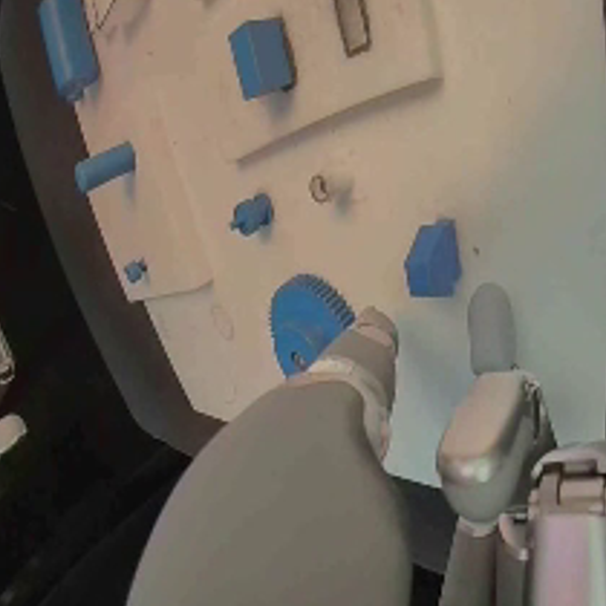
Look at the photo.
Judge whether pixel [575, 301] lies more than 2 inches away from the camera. Yes.
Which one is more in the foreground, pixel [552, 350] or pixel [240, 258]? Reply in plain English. Pixel [552, 350], by the look of it.
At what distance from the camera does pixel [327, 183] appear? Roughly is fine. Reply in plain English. The depth is 6 inches.
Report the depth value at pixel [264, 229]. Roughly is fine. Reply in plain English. Estimated at 9 inches.
